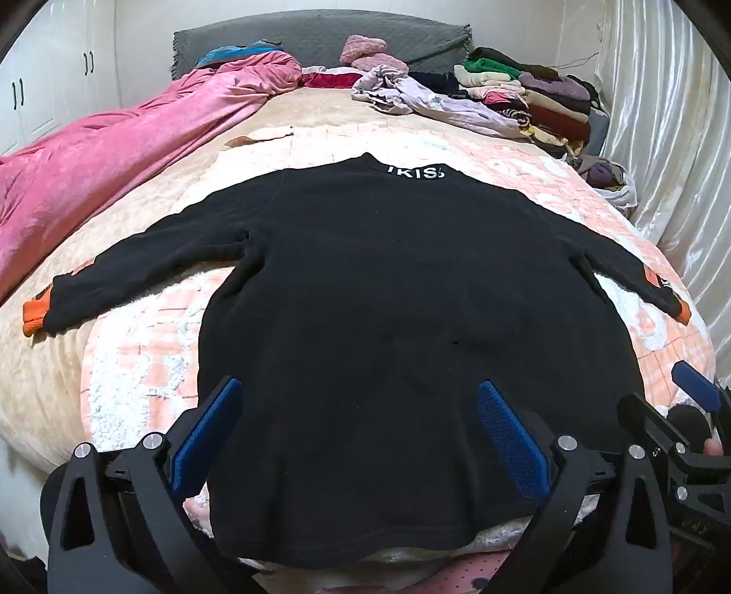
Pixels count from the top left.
How far is the surface at (236, 522) from where the picture was taken?

11 centimetres

What distance separates the surface at (231, 121) from the camera?

68 centimetres

Measure the surface at (556, 151) to the surface at (301, 427), straight line.

203 centimetres

Depth to the surface at (291, 170), please.

36 centimetres

